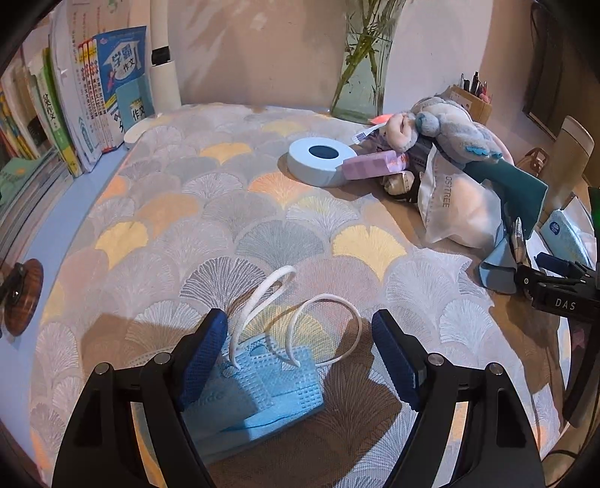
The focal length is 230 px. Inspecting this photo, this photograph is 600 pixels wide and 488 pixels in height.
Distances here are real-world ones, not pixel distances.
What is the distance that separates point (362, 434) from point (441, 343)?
2.83 inches

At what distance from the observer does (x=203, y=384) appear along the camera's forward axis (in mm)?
76

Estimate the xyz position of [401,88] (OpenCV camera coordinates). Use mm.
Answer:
(200, -312, 331)

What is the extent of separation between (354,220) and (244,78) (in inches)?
13.65

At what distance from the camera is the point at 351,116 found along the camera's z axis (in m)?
0.32

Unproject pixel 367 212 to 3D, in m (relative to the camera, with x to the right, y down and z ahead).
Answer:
(0.056, -0.031, 0.177)

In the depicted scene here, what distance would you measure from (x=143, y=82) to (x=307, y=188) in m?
0.39

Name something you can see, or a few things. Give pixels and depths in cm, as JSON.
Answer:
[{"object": "table", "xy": [224, 210], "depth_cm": 16.7}, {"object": "blue face mask", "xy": [259, 390], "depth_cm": 8.3}]

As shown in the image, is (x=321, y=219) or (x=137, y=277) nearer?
(x=137, y=277)

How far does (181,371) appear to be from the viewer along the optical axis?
64 mm

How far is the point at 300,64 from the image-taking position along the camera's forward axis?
303mm

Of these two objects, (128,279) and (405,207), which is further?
(405,207)

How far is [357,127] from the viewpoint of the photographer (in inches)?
11.49

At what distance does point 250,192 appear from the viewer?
0.18 metres

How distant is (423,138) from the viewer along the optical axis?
0.16 metres

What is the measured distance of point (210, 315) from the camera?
0.10 meters

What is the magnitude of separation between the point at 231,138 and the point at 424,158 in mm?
210
